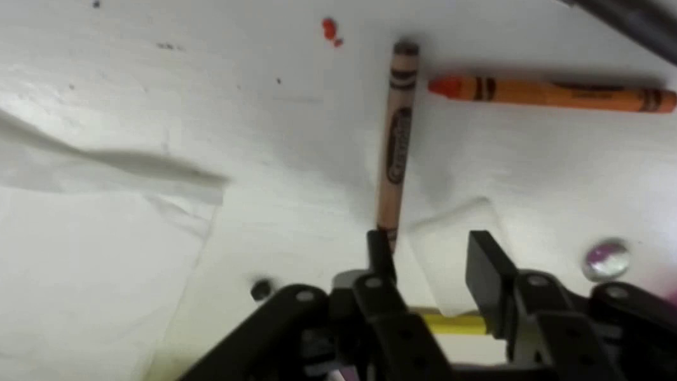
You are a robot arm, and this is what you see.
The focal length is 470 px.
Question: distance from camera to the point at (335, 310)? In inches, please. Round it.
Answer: 5

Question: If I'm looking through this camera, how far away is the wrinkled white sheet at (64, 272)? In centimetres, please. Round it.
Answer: 18

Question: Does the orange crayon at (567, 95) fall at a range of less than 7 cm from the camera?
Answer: nope

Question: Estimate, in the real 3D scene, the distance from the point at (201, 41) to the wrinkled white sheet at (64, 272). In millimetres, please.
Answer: 105

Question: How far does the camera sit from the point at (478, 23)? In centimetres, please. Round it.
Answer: 14

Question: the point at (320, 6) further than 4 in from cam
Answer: yep

